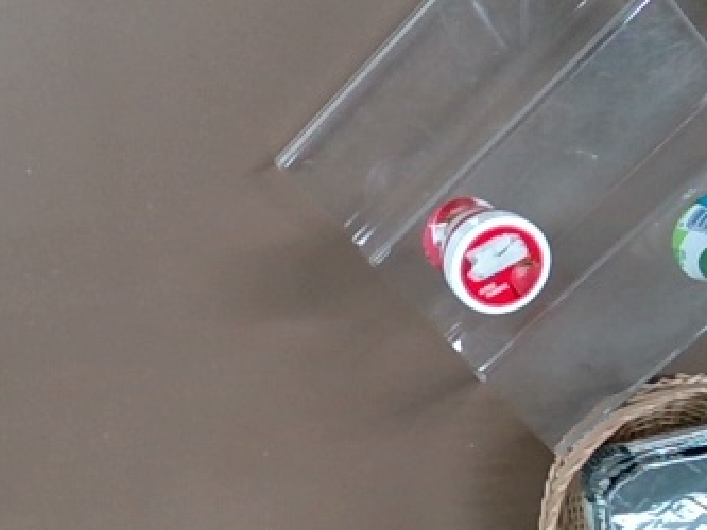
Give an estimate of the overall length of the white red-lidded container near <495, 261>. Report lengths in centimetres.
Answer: 7.2 centimetres
